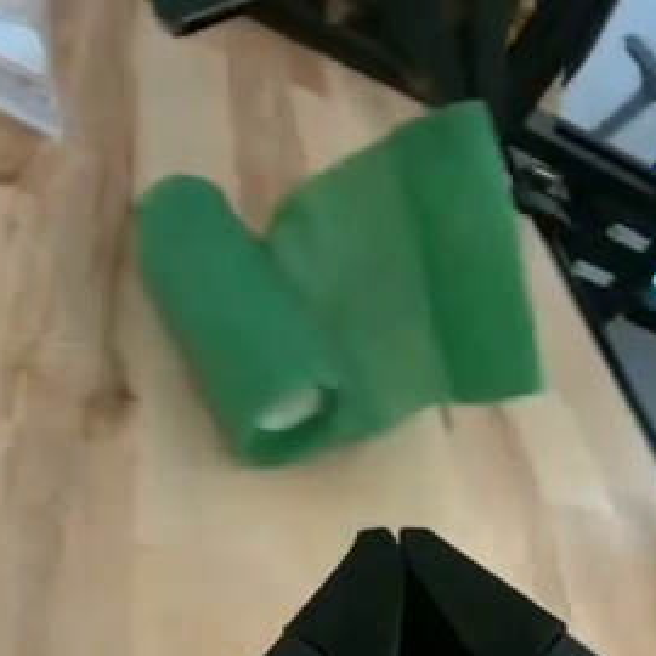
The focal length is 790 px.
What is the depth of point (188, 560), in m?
0.226
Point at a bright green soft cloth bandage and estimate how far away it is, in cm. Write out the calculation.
Pixel: (351, 321)
Edge pixels: (173, 334), (517, 248)
Size in pixels = √((517 - 173)² + (334 - 248)²) = 355 px
Real size ≈ 12.2 cm
Distance = focal length · real size / size in pixels = 790 · 12.2 / 355 = 27.1 cm
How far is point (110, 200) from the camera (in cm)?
32.4
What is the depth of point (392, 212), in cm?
27.2
